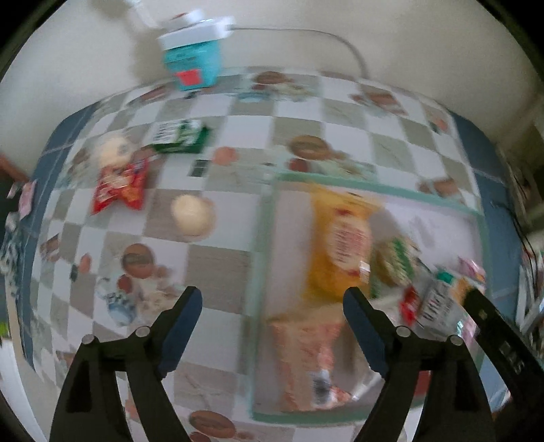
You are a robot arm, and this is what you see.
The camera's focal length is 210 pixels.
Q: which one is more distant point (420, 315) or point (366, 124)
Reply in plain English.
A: Of the two, point (420, 315) and point (366, 124), the farther is point (366, 124).
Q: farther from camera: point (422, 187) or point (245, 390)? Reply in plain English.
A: From the camera's viewpoint, the farther of point (422, 187) and point (245, 390) is point (422, 187).
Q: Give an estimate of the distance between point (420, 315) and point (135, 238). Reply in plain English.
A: The 3D distance between point (420, 315) and point (135, 238) comes to 0.318 metres.
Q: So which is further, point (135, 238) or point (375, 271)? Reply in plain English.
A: Depth comparison of point (135, 238) and point (375, 271): the farther is point (135, 238).
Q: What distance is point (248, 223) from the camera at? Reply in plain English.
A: Along the camera's viewing axis, point (248, 223) is 0.208 metres out.
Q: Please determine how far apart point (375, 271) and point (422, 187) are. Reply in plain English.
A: The distance of point (375, 271) from point (422, 187) is about 0.142 metres.
